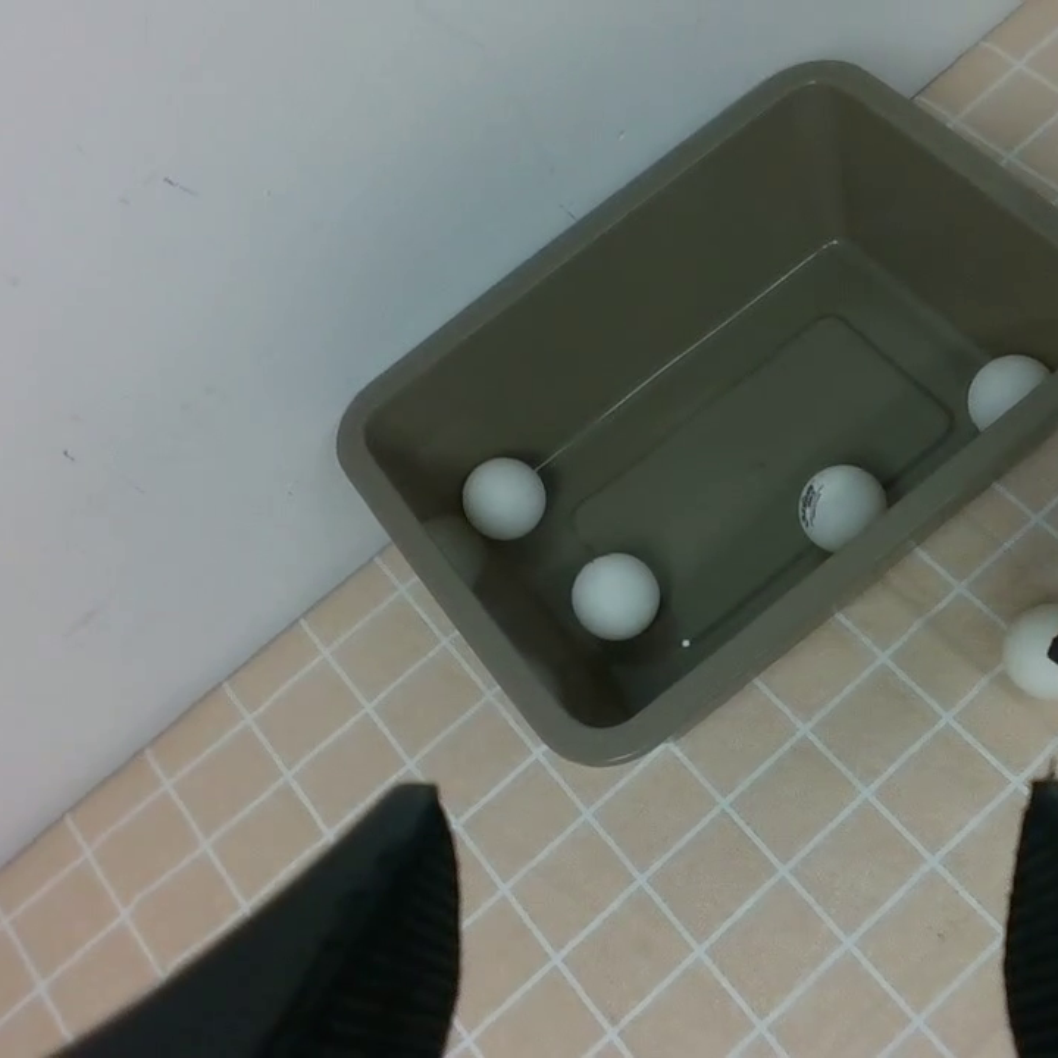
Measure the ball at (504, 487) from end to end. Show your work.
Physical size: about 3.9 cm
Edges: (504, 457), (504, 540)
Apparent size = 540 - 457 = 83 px
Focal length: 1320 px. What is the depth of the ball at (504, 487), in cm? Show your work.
Distance from the camera = focal length * physical size / apparent size = 1320 * 3.9 / 83 = 62.0 cm
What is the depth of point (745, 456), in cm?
64.7
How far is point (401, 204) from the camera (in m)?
0.555
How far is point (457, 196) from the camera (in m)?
0.573
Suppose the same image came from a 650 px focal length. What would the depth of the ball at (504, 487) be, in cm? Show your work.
Distance from the camera = focal length * physical size / apparent size = 650 * 3.9 / 83 = 30.5 cm
